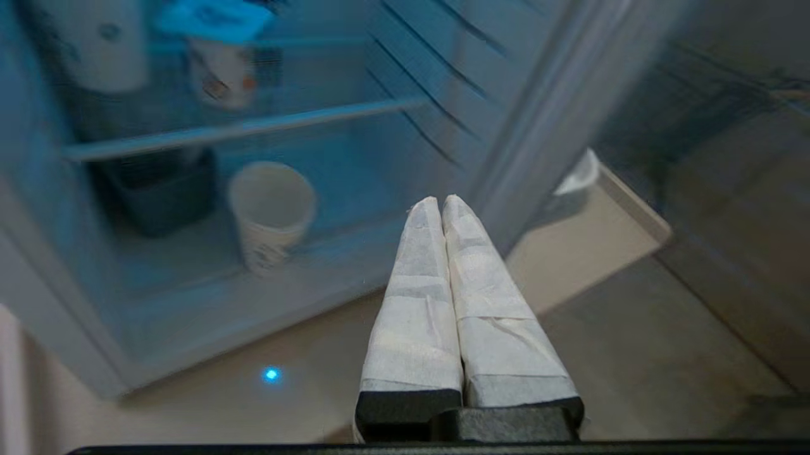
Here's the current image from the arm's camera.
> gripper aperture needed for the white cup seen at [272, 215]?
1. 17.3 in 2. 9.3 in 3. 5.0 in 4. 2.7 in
4
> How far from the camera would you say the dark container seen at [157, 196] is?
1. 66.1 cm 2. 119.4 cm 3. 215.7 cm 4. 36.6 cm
4
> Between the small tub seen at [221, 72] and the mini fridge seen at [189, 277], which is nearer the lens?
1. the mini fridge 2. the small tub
2
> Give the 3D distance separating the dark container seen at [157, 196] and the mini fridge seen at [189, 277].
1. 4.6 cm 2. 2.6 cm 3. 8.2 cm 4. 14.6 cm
3
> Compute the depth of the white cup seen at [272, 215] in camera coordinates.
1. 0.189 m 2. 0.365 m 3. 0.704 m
2
